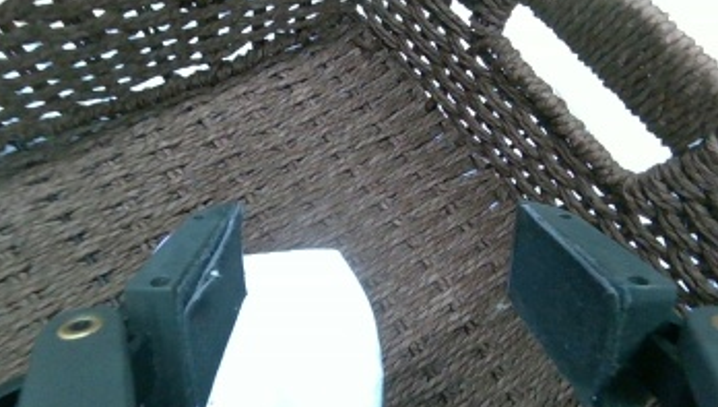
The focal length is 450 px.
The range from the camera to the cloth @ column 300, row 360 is 17.3 centimeters.
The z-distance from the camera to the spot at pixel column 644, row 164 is 19.7 centimeters.
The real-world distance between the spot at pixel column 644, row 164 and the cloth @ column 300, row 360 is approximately 16.6 centimeters.
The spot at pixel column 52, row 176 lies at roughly 19.6 centimeters from the camera.
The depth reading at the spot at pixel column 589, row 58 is 16.5 centimeters.
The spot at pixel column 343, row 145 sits 23.5 centimeters from the camera.
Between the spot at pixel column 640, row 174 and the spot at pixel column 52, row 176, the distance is 24.8 centimeters.
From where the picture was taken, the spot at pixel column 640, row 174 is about 17.5 centimeters away.
